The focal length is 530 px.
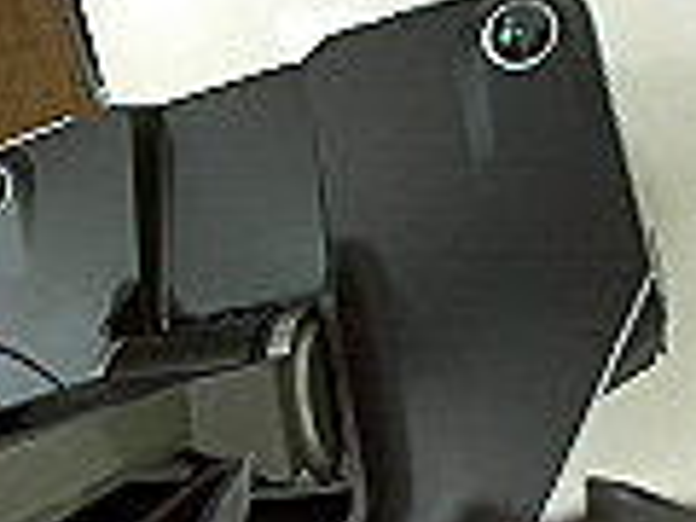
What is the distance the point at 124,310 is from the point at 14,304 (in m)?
0.146

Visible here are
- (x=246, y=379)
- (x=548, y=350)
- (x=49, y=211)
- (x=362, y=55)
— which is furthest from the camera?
(x=49, y=211)

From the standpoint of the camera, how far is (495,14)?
394 millimetres

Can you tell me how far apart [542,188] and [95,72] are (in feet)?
2.551

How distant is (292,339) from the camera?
1.106 feet

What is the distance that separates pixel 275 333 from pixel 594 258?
230 mm

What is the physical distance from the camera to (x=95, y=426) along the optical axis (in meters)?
0.204

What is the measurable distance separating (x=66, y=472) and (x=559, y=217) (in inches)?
13.41

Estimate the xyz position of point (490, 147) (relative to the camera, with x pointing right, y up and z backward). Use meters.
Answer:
(0.108, 0.086, -0.402)

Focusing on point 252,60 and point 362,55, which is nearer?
point 362,55

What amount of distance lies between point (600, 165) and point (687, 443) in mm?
421

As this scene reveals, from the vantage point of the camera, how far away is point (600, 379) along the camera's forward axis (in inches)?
14.29

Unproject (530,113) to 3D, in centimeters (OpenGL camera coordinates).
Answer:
(13.6, 11.1, -39.5)

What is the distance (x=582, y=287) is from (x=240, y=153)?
32.5cm

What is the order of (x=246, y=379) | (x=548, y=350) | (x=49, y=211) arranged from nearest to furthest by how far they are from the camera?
(x=246, y=379)
(x=548, y=350)
(x=49, y=211)

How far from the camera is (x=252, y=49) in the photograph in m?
0.775

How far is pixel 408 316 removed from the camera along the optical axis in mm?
399

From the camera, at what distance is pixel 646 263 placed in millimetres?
368

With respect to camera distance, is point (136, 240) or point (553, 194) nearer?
point (553, 194)

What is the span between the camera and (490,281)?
0.390 metres

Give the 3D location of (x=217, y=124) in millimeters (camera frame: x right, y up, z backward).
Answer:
(-131, 137, -523)

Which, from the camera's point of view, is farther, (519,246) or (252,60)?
(252,60)

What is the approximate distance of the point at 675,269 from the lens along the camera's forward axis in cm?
62.0
